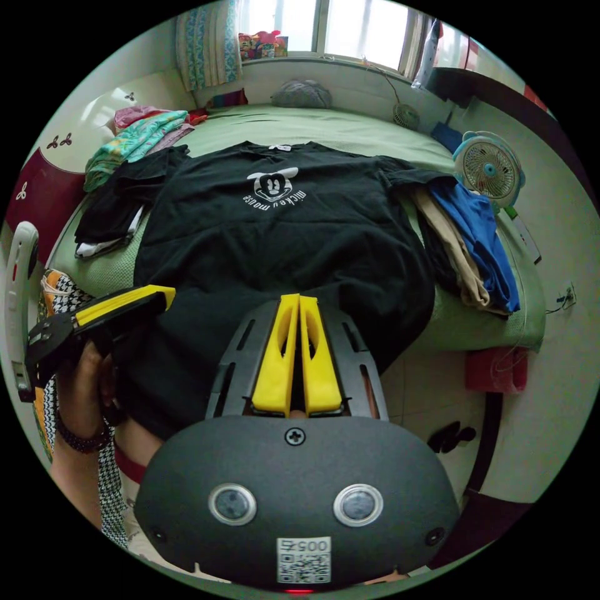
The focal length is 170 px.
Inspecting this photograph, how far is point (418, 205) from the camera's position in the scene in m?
0.288

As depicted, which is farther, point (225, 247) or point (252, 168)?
point (252, 168)

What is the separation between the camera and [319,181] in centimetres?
32.4

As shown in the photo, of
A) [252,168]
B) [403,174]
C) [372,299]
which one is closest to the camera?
[372,299]

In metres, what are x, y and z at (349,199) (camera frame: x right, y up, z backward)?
(0.095, 0.204, -0.302)

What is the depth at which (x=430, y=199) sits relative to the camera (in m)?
0.262

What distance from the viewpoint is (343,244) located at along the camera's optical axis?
0.812 feet

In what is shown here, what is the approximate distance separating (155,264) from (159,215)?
13.7 centimetres

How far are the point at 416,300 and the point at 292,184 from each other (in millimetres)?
325

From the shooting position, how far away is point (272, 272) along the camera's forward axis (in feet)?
0.798

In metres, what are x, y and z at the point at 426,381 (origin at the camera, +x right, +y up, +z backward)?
(0.593, -0.369, -0.651)

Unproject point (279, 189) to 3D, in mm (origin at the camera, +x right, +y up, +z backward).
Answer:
(-46, 234, -311)

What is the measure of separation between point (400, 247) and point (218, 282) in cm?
28.8

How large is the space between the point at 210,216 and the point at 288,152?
29.9cm

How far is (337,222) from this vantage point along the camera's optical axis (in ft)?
0.908

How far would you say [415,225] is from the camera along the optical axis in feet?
0.944

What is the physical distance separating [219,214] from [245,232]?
8.2 cm

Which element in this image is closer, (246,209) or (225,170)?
(246,209)

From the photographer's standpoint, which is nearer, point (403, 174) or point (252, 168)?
point (403, 174)

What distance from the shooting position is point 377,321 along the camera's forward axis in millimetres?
212

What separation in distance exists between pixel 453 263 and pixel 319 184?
30.0 cm

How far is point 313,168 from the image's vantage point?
325 mm

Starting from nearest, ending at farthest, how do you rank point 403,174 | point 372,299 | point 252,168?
point 372,299 < point 403,174 < point 252,168
